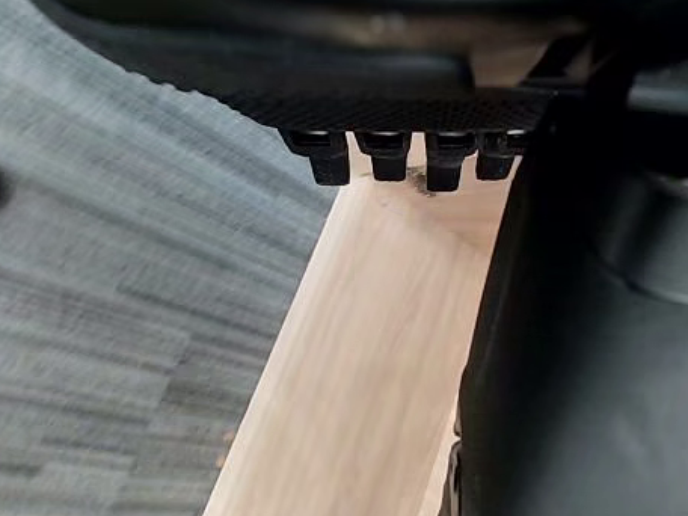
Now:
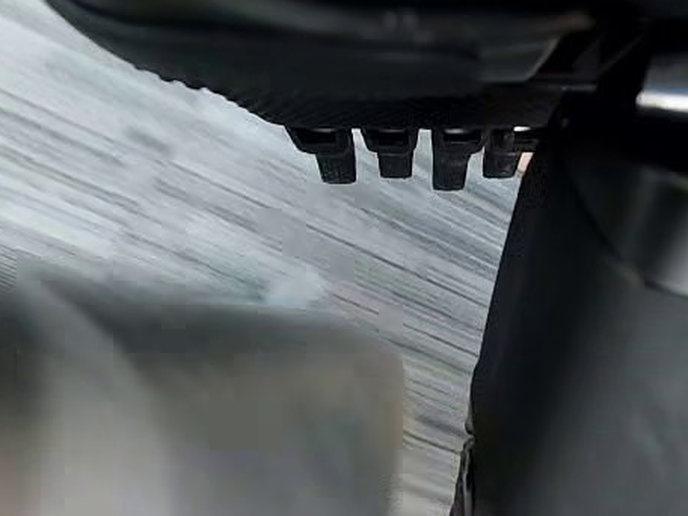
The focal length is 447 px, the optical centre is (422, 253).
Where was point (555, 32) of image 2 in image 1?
on the gripper
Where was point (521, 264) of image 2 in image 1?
on the gripper
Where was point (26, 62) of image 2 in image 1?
out of view
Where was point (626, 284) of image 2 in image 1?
on the gripper
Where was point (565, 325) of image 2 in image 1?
on the gripper
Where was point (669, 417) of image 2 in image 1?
on the gripper
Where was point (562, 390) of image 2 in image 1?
on the gripper
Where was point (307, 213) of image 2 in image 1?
out of view
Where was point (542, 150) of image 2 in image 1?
on the gripper
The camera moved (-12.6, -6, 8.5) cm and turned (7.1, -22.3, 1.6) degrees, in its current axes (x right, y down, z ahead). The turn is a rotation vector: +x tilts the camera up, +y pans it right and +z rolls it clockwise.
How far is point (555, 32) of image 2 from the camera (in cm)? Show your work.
Same point in image 1: it moves with the camera, so can't triangulate
Depth by eye ≈ 4.8 cm
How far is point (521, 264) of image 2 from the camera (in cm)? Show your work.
Same point in image 1: it moves with the camera, so can't triangulate
Depth by eye ≈ 6.2 cm
